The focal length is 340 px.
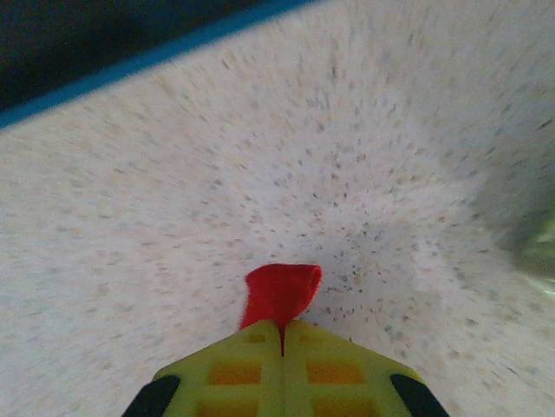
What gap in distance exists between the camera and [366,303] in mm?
146

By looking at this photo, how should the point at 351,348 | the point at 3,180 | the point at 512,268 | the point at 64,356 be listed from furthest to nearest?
the point at 3,180 → the point at 64,356 → the point at 512,268 → the point at 351,348

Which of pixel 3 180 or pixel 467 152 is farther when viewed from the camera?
pixel 3 180

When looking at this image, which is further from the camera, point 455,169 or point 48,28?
point 48,28

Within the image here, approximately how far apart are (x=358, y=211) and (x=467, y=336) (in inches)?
2.61

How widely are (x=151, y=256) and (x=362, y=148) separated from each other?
120mm

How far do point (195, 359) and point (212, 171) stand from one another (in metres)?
0.115

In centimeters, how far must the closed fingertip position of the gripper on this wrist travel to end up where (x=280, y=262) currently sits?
6.6

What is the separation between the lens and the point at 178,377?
6.3 cm

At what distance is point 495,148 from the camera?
13.7 centimetres

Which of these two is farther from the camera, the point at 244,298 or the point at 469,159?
the point at 244,298

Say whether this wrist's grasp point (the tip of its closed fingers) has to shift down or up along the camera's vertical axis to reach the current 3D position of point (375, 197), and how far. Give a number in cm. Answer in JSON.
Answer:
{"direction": "up", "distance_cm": 4.1}

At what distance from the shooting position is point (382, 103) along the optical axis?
152 mm

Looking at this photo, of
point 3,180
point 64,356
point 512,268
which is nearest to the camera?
point 512,268

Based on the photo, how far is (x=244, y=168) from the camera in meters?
0.168

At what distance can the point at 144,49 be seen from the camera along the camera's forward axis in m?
0.195

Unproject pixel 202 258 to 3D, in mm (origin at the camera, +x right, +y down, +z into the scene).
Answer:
(-38, 23, 170)

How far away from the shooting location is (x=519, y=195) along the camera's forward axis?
0.439 ft

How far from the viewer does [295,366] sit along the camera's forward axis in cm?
6.7

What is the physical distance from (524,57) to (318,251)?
11.7 cm

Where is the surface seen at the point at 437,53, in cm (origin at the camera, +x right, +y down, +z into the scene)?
(6.9, -6.9, 14.7)

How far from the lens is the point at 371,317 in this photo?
0.145 m

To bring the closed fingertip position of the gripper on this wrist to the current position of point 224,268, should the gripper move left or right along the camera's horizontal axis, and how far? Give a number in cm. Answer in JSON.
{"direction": "left", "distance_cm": 2.8}

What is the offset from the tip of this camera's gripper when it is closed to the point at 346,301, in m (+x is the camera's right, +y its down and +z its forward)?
(0.028, 0.004, 0.056)

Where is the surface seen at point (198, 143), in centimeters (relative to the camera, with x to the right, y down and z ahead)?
(-4.2, -3.5, 17.6)

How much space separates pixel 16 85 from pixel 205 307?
0.614 ft

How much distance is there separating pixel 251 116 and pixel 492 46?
4.30 inches
